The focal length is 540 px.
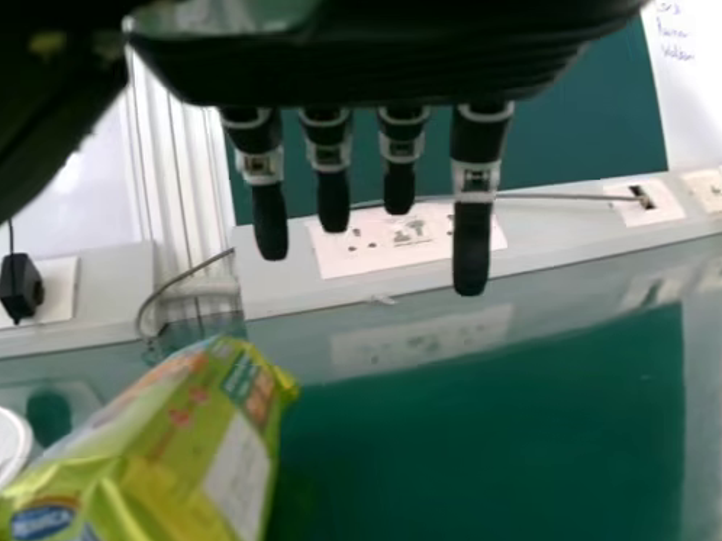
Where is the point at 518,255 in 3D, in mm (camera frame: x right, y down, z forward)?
(173, -15, 585)

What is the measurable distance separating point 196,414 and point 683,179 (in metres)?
0.746

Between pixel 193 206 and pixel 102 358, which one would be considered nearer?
pixel 102 358

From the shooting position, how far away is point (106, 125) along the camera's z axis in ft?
1.928

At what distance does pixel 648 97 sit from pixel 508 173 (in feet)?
0.861

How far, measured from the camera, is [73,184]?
1.905 feet

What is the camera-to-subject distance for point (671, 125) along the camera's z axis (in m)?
0.728

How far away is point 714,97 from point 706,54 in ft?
0.232

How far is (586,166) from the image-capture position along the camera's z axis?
687 millimetres

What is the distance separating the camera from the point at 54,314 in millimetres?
502

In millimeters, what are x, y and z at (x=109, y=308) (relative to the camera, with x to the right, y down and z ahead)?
(-256, 40, 523)

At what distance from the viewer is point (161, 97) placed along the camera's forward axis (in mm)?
602

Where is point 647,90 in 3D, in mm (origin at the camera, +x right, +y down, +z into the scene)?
(413, -256, 702)

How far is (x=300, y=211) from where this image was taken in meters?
0.633

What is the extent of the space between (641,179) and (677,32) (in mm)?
268

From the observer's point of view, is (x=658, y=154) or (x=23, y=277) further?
(x=658, y=154)

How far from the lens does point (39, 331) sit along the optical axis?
490 mm

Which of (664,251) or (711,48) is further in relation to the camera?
(711,48)

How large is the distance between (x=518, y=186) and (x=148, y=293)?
1.504 feet

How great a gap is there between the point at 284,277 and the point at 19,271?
0.890ft

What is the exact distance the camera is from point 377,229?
2.024ft
